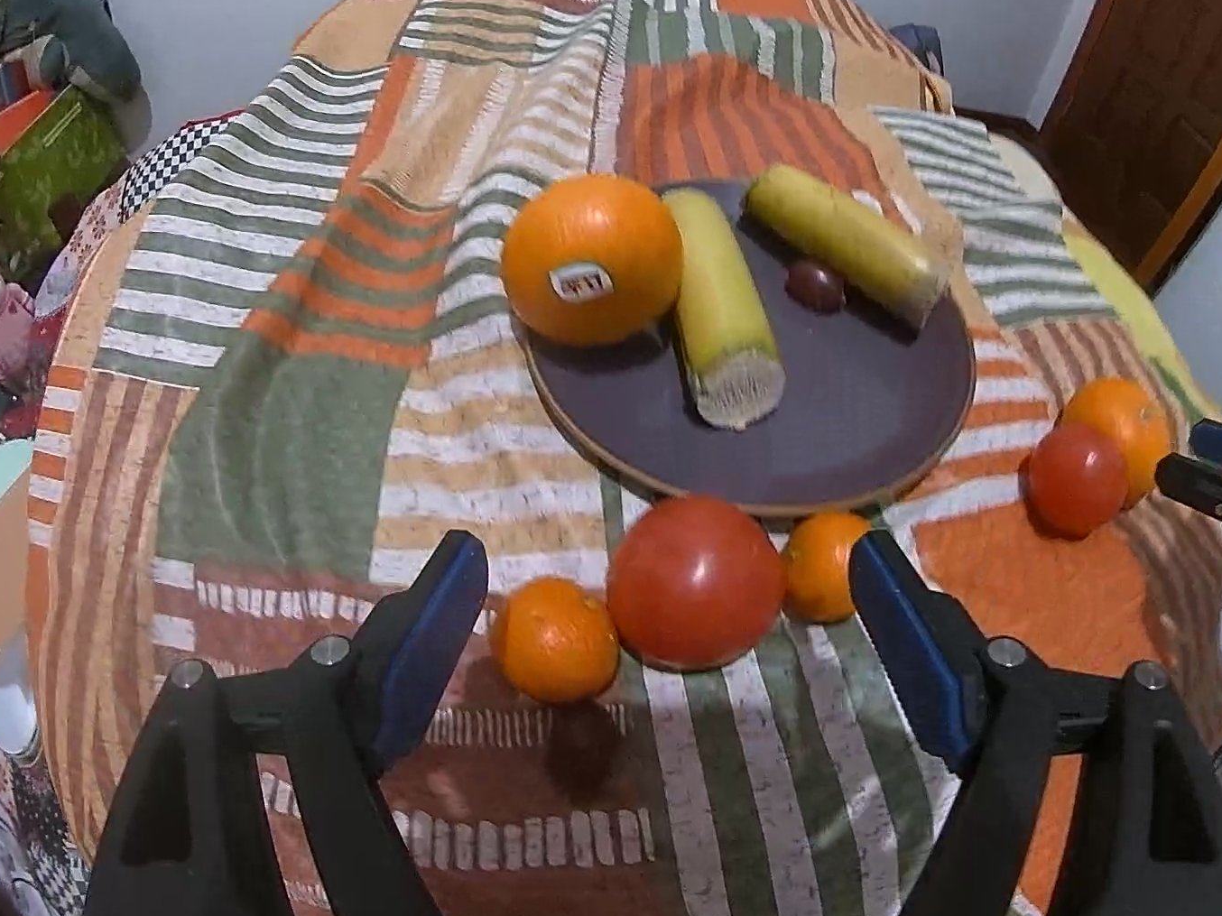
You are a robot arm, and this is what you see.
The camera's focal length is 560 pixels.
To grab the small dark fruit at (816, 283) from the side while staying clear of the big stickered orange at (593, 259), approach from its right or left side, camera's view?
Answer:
Right.
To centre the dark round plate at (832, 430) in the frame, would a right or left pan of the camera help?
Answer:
Right.
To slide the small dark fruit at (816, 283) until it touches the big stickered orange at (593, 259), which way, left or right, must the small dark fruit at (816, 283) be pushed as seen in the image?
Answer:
Left.
